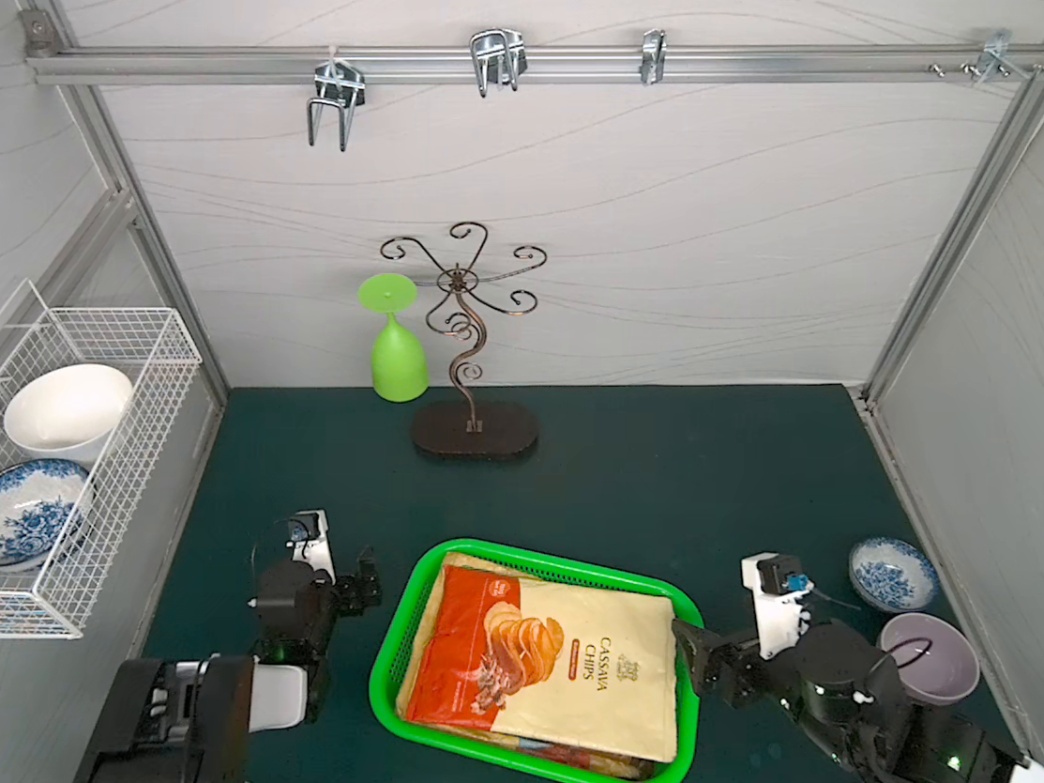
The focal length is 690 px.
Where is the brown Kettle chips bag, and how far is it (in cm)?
(598, 762), 78.8 cm
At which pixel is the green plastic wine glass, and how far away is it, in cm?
(404, 379), 98.8 cm
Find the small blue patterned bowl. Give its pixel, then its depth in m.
(895, 575), 0.993 m
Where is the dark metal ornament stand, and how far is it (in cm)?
(445, 430), 117.1 cm
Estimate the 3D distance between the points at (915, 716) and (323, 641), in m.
0.587
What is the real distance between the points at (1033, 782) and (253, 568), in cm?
69.2
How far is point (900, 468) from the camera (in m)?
1.207
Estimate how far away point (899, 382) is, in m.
1.239
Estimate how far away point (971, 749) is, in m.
0.528
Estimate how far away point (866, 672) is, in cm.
51.6
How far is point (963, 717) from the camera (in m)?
0.549
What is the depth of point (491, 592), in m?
0.839
